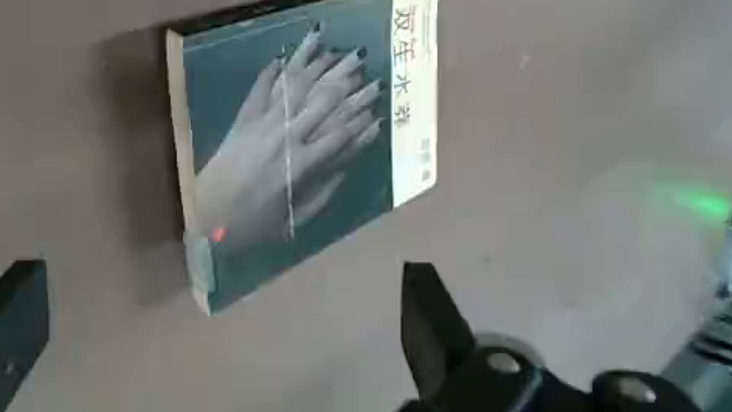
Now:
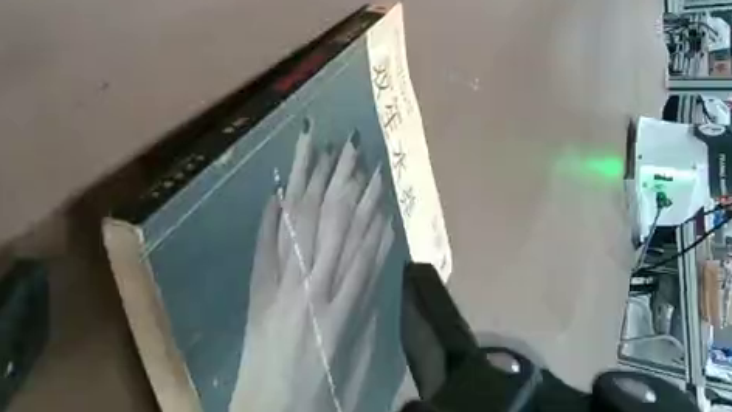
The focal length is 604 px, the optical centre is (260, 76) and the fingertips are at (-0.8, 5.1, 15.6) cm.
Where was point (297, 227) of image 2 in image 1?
[291, 86]
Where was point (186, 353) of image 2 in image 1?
[191, 121]
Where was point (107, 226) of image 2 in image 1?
[168, 35]
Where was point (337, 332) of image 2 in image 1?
[304, 166]
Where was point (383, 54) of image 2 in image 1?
[410, 4]
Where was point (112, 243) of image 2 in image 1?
[167, 44]
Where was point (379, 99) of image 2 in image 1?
[395, 34]
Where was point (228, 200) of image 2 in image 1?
[242, 48]
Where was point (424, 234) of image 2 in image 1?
[410, 147]
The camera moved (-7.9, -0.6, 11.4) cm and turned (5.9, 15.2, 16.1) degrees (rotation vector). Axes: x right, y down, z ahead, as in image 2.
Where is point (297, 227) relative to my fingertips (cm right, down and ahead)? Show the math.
Same point in image 1: (291, 86)
Lens distortion: small
Corrected for the turn = (291, 86) rotated by (-5.9, -15.2, -16.1) degrees = (141, 163)
Shift in x = 141 - 297 = -156 px
Pixels from centre = 141 - 260 = -119 px
Depth = (focal length * move right - pixels from centre * move ahead) / shift = (604 * (-7.9) - (-119) * 11.4) / (-156) = (-4771.6 - (-1356.6)) / (-156) = -3415 / (-156) = 21.9 cm
Right of the camera = (x - centre x) * depth / focal length = (297 - 260) * 21.9 / 604 = 1.3 cm
Down from the camera = (y - centre y) * depth / focal length = (227 - 76) * 21.9 / 604 = 5.5 cm
From the fingertips = (right, down, depth) - fingertips = (1.3, 5.5, 21.9) - (-0.8, 5.1, 15.6) = (2.1, 0.4, 6.3) cm
Between the fingers? no
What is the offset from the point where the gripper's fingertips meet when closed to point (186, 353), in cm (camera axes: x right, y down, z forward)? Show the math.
Same point in image 1: (191, 121)
Lens distortion: small
Corrected for the turn = (191, 121) rotated by (-5.9, -15.2, -16.1) degrees = (45, 232)
Shift in x = 45 - 186 = -141 px
Pixels from centre = 45 - 260 = -215 px
Depth = (focal length * move right - pixels from centre * move ahead) / shift = (604 * (-7.9) - (-215) * 11.4) / (-141) = (-4771.6 - (-2451)) / (-141) = -2320.6 / (-141) = 16.5 cm
Right of the camera = (x - centre x) * depth / focal length = (186 - 260) * 16.5 / 604 = -2.0 cm
Down from the camera = (y - centre y) * depth / focal length = (353 - 76) * 16.5 / 604 = 7.6 cm
From the fingertips = (right, down, depth) - fingertips = (-2.0, 7.6, 16.5) - (-0.8, 5.1, 15.6) = (-1.2, 2.5, 0.9) cm
Between the fingers? no
